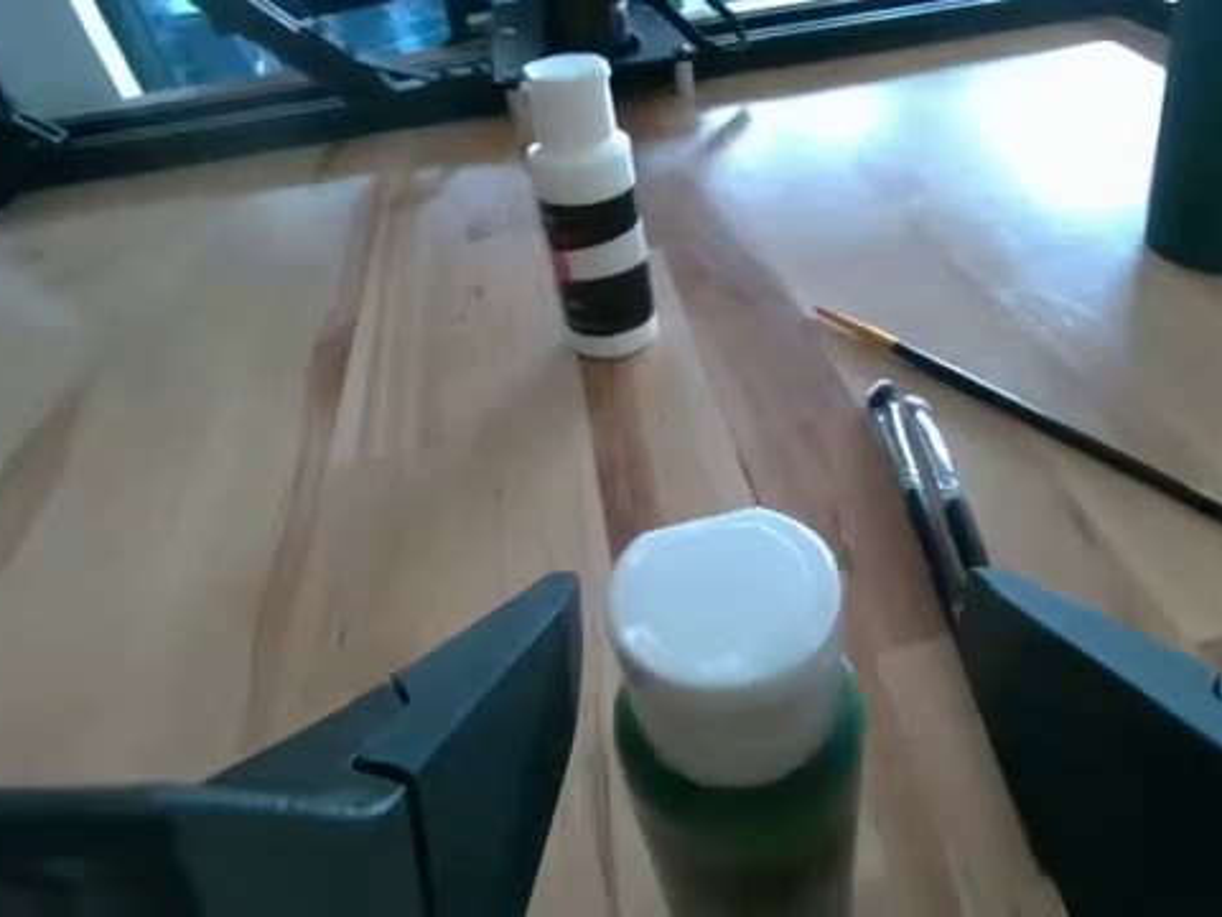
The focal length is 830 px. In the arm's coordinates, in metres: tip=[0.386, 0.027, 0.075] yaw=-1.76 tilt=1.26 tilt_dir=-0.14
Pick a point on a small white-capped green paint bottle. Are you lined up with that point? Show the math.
Small white-capped green paint bottle: at (734, 668)
Where the gripper would land, going straight down: (791, 597)
Gap right in the image ≈ -0.007 m
Gap up in the image ≈ -0.021 m
Image right, in the arm's axes = (cos(yaw), sin(yaw)) = (cos(-1.76), sin(-1.76)) = (-0.188, -0.982)
Image up, in the arm's axes = (-sin(yaw), cos(yaw)) = (0.982, -0.188)
Move = gap right × image right + gap up × image up = -0.007 × (-0.188, -0.982) + (-0.021) × (0.982, -0.188) = (-0.019, 0.011) m
Target = tip + move = (0.386, 0.027) + (-0.019, 0.011) = (0.367, 0.038) m
Length of the move = √((-0.019)² + 0.011²) = 0.022 m
Lined up (within 0.02 m)? 0.022 ≥ 0.02, so no
